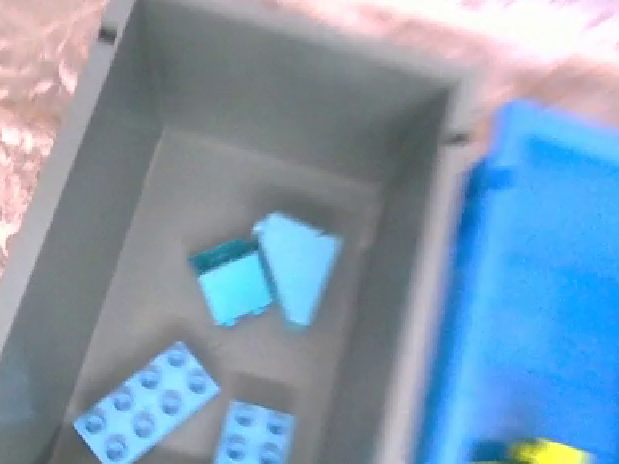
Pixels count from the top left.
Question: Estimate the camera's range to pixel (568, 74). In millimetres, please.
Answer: 427 mm.

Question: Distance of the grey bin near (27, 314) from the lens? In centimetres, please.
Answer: 21.8 cm.

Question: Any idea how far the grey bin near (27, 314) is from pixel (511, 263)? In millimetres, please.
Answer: 258 mm.

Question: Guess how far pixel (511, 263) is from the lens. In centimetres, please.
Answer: 36.1 cm.

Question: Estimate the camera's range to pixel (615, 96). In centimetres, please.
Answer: 42.4 cm.

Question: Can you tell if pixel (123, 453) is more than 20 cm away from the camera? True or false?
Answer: True.

